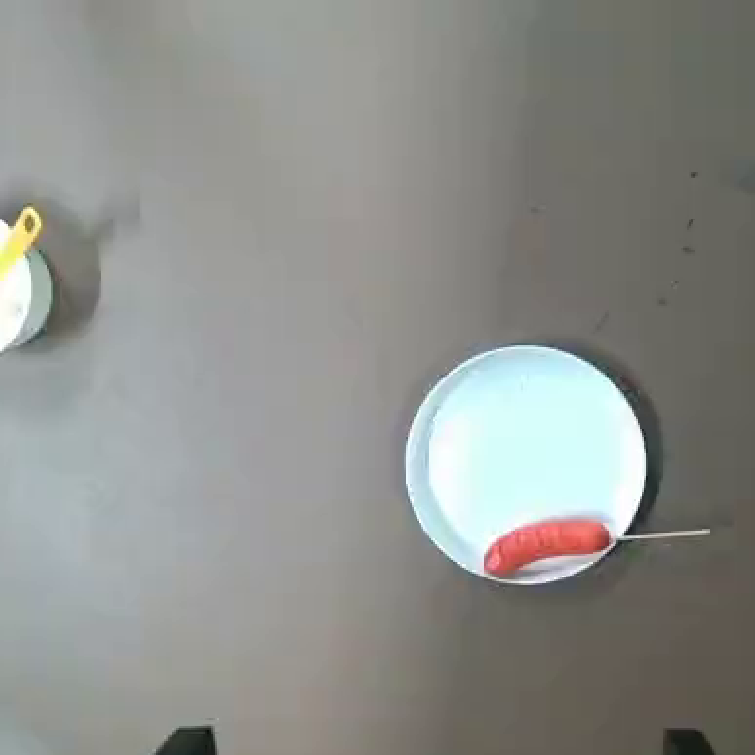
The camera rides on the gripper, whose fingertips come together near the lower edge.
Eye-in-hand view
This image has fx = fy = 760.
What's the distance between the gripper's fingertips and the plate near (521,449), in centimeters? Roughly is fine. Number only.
44

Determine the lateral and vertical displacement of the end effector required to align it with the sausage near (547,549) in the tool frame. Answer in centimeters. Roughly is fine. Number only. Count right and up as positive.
5, -5

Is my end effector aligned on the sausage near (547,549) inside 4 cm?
No.

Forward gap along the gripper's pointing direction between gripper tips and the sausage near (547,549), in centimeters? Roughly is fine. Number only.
42

